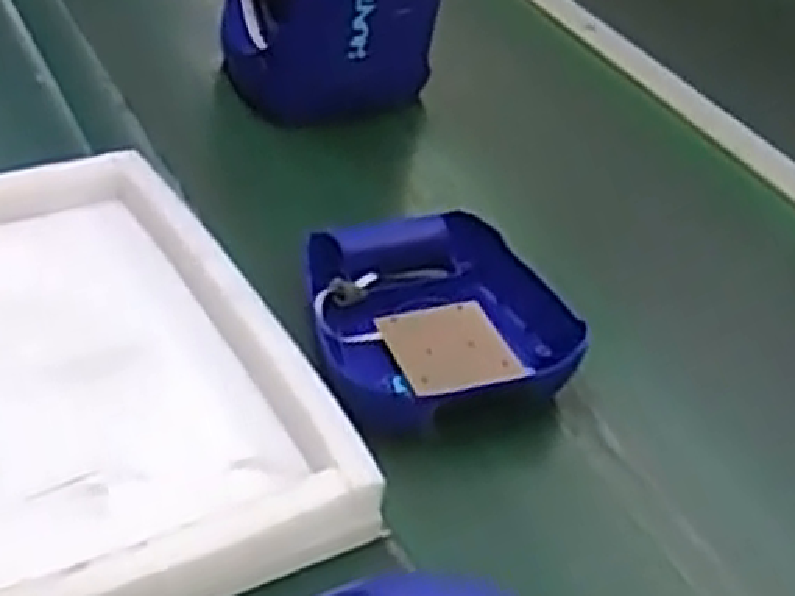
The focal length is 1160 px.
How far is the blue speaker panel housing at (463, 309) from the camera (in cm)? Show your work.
Edge pixels: (312, 325), (587, 327)
Physical size ≈ 18.2 cm
Size in the image = √((587 − 312)² + (327 − 325)²) = 275 px
Distance = focal length × physical size ÷ size in the image = 1160 × 18.2 ÷ 275 = 76.8 cm
